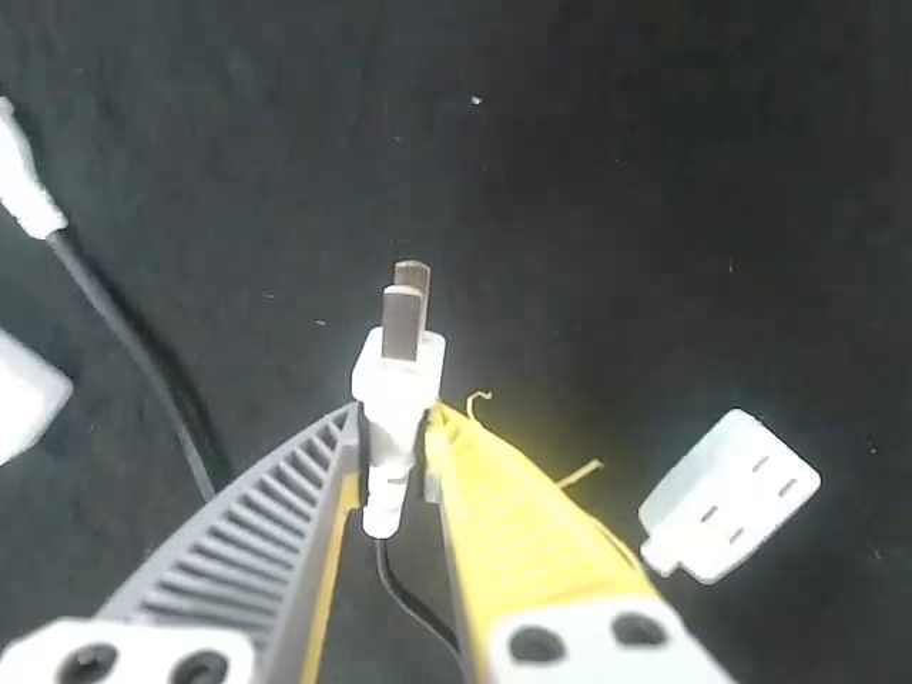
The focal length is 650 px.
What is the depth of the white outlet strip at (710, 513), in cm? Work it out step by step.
Physical size ≈ 5.6 cm
Endpoints: (655, 569), (782, 442)
Size in the image = √((782 − 655)² + (569 − 442)²) = 180 px
Depth = focal length × physical size / size in the image = 650 × 5.6 / 180 = 20.2 cm
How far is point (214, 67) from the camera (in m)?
0.197
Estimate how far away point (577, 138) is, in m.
0.198
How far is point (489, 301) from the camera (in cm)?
20.6
